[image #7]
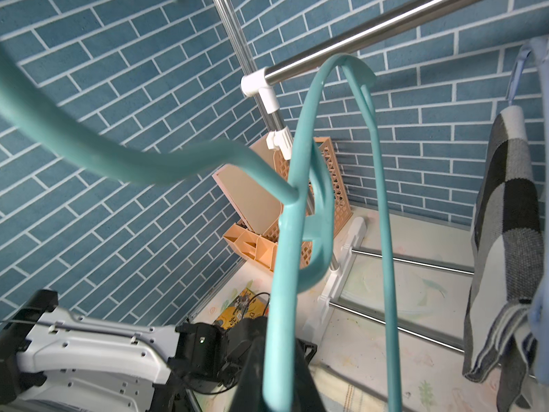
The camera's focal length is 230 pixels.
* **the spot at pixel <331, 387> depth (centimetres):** 44
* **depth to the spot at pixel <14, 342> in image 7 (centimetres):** 26
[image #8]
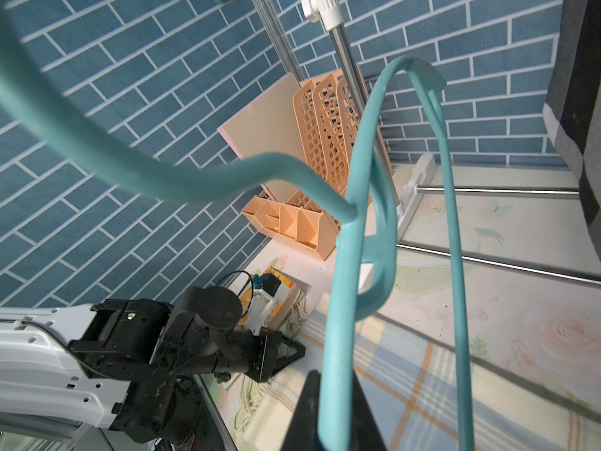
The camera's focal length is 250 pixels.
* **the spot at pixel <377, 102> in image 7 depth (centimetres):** 58
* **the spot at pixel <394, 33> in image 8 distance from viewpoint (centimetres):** 53
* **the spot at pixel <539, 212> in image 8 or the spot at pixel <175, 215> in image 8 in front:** spot at pixel <539, 212> in image 8
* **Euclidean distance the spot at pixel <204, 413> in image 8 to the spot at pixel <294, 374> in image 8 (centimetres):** 19
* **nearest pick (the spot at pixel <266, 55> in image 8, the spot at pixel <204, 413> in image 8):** spot at pixel <204, 413> in image 8
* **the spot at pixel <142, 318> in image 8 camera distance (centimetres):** 31
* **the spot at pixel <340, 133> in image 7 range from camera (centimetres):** 71
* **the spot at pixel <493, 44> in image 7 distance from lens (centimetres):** 40
